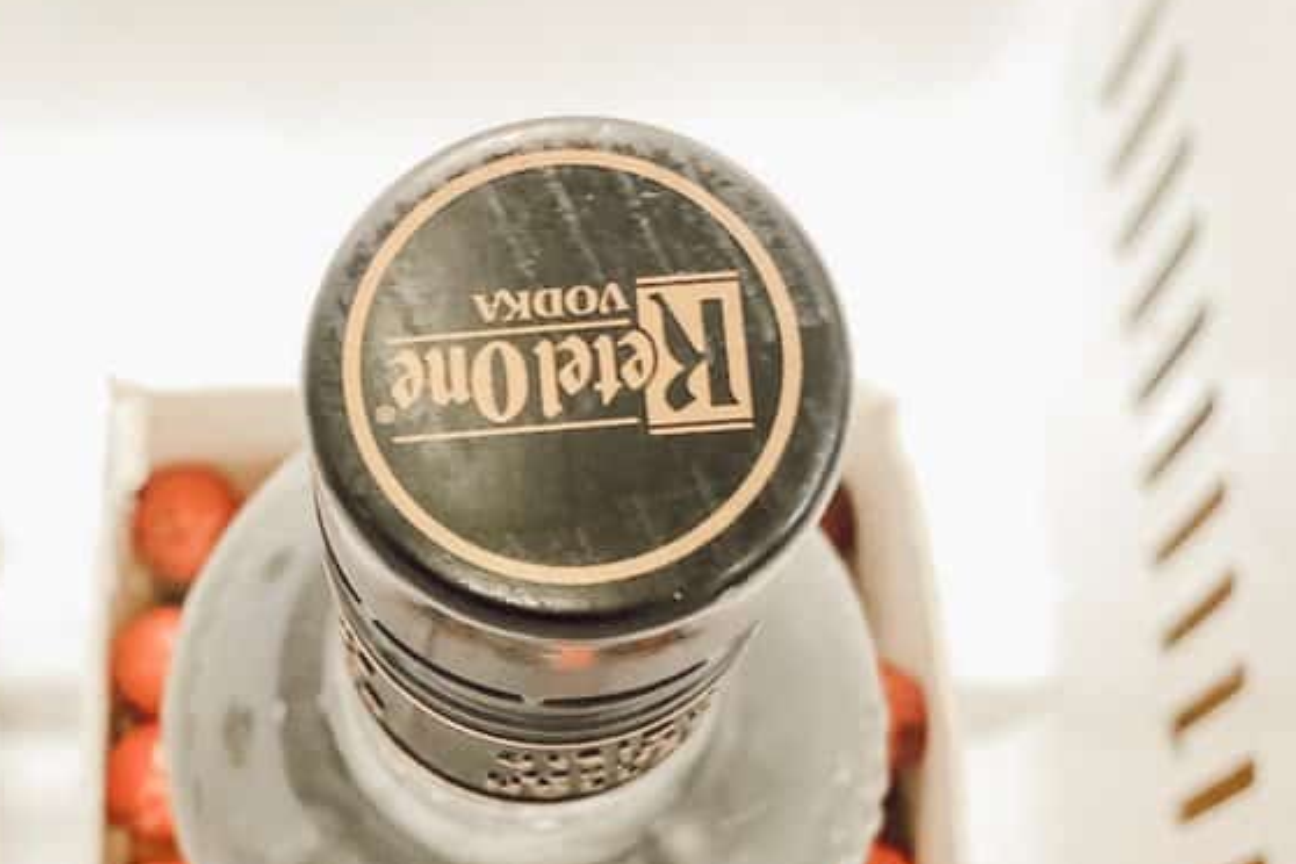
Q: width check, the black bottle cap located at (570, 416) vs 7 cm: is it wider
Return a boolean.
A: False
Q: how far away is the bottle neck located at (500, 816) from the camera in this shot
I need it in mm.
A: 276 mm or so.
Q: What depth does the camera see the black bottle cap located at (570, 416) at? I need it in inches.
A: Roughly 9.0 in.
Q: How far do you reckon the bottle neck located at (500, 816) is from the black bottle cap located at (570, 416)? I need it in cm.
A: About 5.8 cm apart.
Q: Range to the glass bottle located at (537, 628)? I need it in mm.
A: Estimated at 222 mm.
